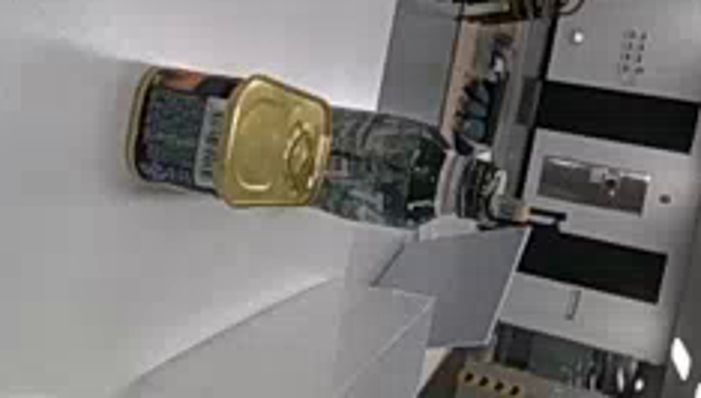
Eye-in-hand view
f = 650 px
Need depth of the can at pixel x=277, y=142 from the camera. -> about 295 mm
Please compare the point at x=456, y=318 and the point at x=286, y=91 and say which is nearer to the camera. -> the point at x=286, y=91
Is the point at x=172, y=222 farther from the camera than the point at x=1, y=213, or is it the other way around? -> the point at x=172, y=222
What's the distance from my viewpoint to the point at x=166, y=282? -> about 335 mm
